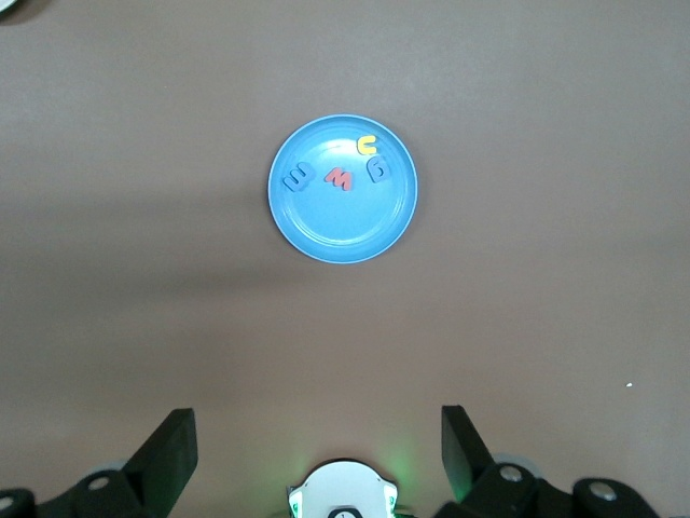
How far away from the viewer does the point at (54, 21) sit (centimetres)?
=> About 49.5 cm from the camera.
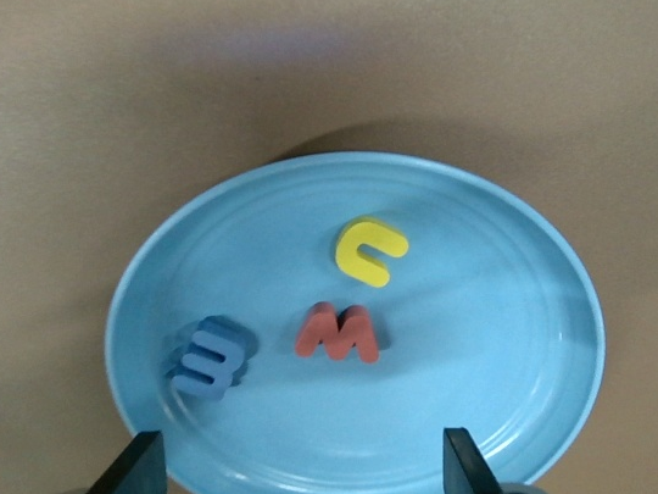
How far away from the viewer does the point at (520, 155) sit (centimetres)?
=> About 17.0 cm from the camera.
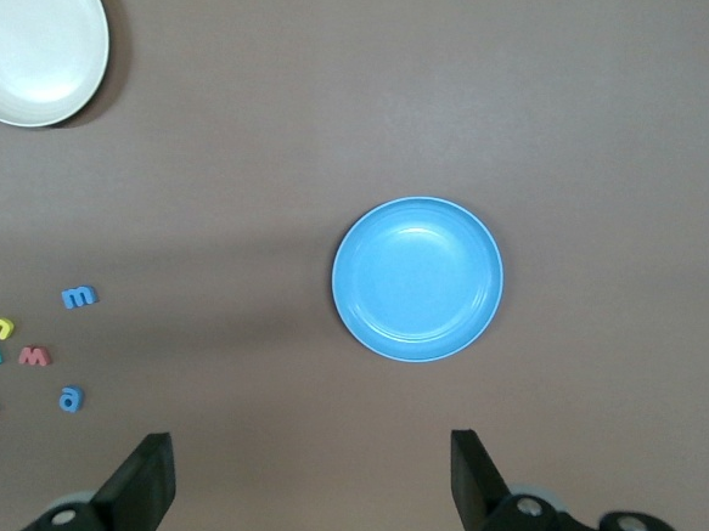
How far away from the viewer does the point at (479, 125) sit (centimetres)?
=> About 54.0 cm from the camera.
